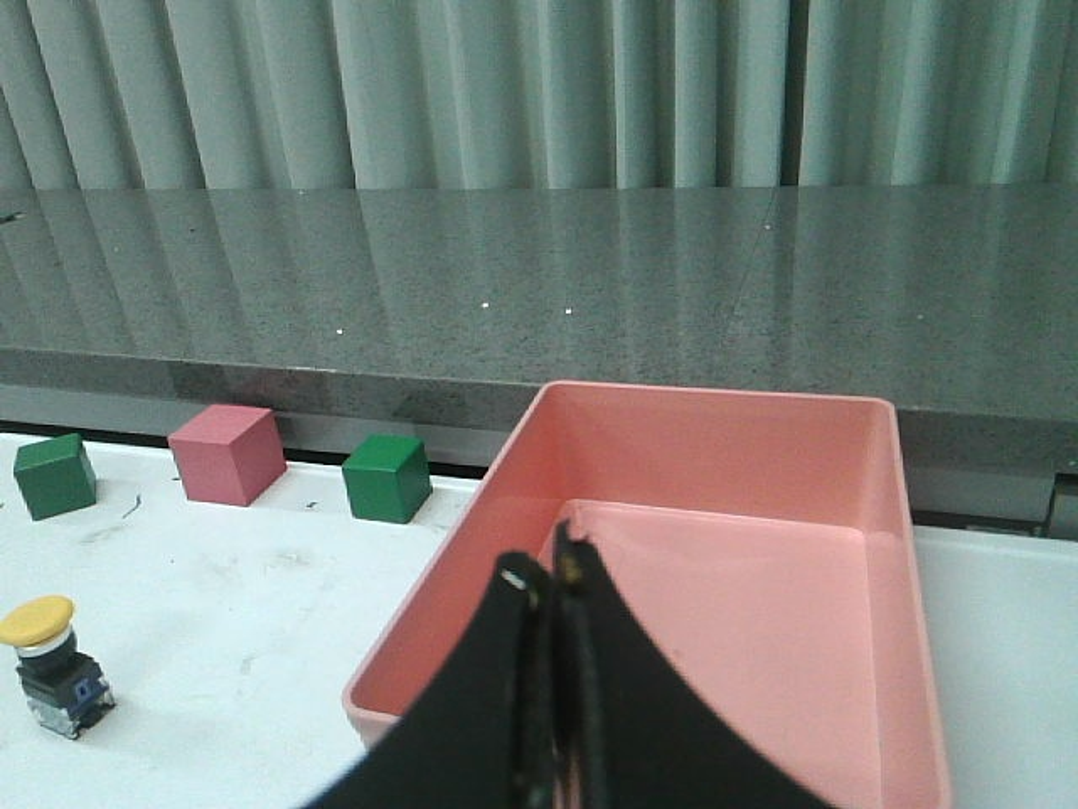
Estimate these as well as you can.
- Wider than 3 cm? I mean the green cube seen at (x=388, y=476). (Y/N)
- Y
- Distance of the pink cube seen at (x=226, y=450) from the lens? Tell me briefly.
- Approximately 66.3 cm.
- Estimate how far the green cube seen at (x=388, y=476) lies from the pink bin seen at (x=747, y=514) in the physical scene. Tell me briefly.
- The distance is about 26.7 cm.
